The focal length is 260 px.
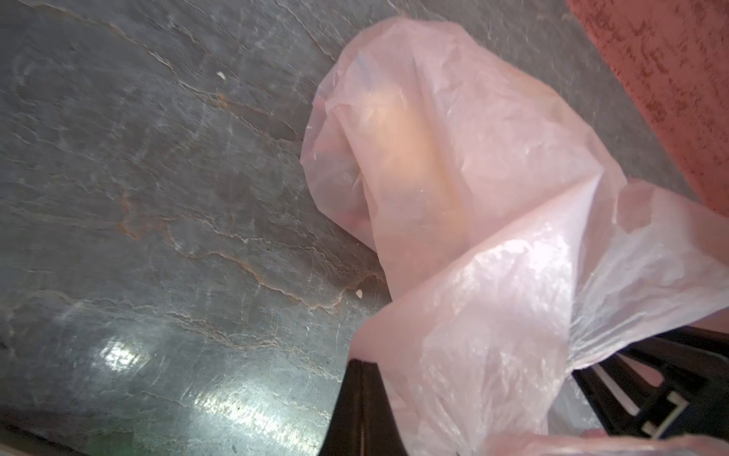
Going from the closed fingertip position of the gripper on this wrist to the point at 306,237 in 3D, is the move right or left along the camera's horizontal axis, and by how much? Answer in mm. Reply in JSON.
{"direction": "left", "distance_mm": 43}

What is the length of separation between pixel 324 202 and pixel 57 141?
0.532 feet

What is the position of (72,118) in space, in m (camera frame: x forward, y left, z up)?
(0.155, 0.175, 0.061)

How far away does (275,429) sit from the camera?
0.177 metres

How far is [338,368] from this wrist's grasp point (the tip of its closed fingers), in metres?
0.119

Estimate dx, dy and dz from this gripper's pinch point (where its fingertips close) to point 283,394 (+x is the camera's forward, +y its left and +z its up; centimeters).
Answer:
(8.8, 5.4, -6.0)

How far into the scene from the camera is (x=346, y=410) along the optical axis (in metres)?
0.070

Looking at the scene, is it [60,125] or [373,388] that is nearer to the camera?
[373,388]

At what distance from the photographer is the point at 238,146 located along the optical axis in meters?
0.191

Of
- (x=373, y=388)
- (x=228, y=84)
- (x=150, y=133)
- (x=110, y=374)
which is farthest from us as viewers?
(x=228, y=84)

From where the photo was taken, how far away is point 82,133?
0.510 feet

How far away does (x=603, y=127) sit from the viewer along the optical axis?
1.378ft

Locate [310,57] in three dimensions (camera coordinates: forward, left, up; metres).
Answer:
(0.223, 0.045, 0.137)

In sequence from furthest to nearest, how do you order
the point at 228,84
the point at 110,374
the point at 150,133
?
the point at 228,84, the point at 150,133, the point at 110,374

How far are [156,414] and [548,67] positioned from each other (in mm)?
558

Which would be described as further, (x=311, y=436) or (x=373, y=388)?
(x=311, y=436)

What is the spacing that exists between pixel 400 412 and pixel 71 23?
0.903 feet

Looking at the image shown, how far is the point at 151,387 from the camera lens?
154mm

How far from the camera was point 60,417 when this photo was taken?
0.137 metres

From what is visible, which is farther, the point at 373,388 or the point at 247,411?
the point at 247,411

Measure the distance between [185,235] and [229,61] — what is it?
0.126m

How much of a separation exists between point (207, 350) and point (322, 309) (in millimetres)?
79

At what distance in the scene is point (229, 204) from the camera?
18.3cm

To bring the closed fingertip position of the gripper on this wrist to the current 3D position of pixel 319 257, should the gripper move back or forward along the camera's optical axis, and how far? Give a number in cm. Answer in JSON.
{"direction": "forward", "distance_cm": 11.0}

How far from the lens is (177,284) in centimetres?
16.5

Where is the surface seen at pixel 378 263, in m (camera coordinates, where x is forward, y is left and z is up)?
(0.224, -0.015, -0.030)

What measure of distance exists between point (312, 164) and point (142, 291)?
137 millimetres
